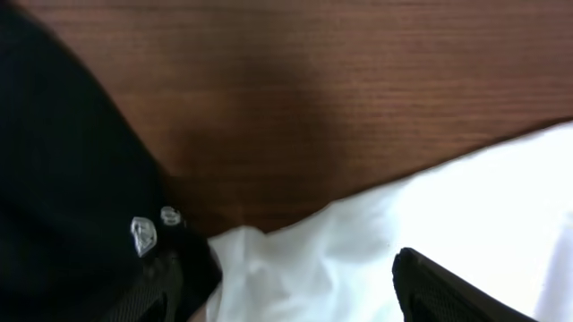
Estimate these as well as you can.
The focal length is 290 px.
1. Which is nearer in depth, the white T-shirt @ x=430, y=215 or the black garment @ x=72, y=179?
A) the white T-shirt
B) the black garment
B) the black garment
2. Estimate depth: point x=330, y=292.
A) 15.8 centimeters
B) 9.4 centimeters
A) 15.8 centimeters
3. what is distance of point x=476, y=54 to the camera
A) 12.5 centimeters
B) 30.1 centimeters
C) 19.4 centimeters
C) 19.4 centimeters
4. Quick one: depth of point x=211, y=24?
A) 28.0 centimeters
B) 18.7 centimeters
B) 18.7 centimeters
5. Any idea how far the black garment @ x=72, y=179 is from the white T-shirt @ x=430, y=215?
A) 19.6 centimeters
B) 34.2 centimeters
A) 19.6 centimeters
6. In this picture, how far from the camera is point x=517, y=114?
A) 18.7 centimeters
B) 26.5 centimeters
A) 18.7 centimeters
